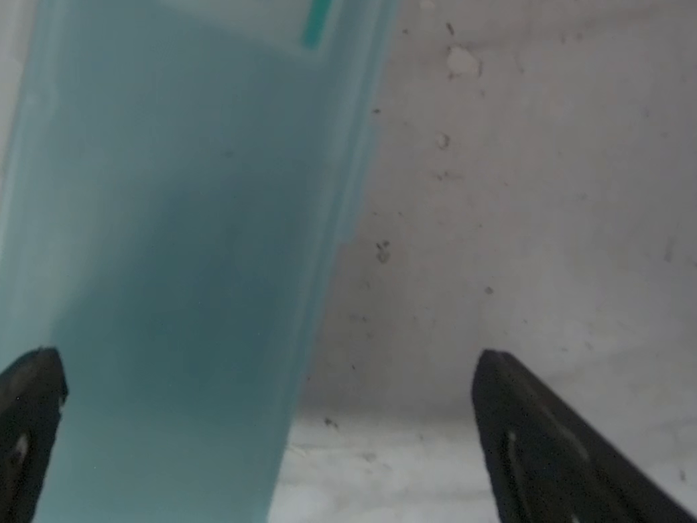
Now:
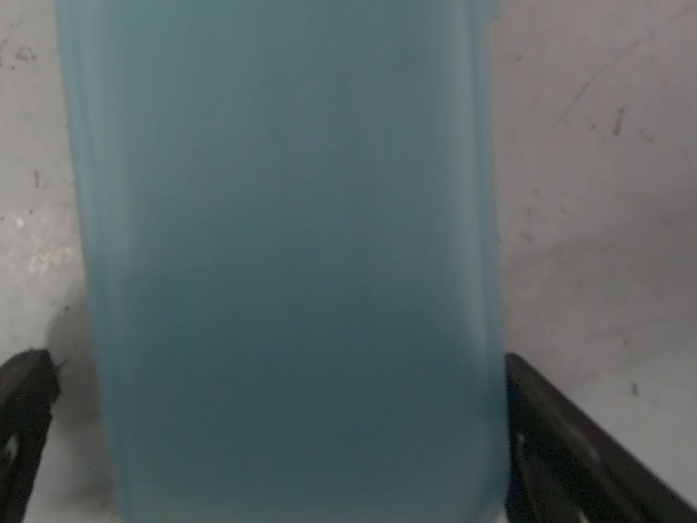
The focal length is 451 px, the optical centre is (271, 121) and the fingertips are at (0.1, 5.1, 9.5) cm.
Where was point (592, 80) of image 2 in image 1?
[646, 214]
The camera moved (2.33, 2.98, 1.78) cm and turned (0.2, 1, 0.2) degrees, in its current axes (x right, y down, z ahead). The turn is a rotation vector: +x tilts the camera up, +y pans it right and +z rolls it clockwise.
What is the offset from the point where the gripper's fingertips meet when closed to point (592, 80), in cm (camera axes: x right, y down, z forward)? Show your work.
Same point in image 1: (646, 214)
Lens distortion: small, but non-square pixels can throw off triangulation
Depth ≈ 9.5 cm
Right of the camera = (x − centre x) × depth / focal length = (592 − 271) × 9.5 / 451 = 6.8 cm
Down from the camera = (y − centre y) × depth / focal length = (80 − 121) × 9.5 / 451 = -0.9 cm
Offset = (right, down, depth) − fingertips = (6.8, -0.9, 9.5) − (0.1, 5.1, 9.5) = (6.7, -6.0, 0.0) cm
Between the fingers? no
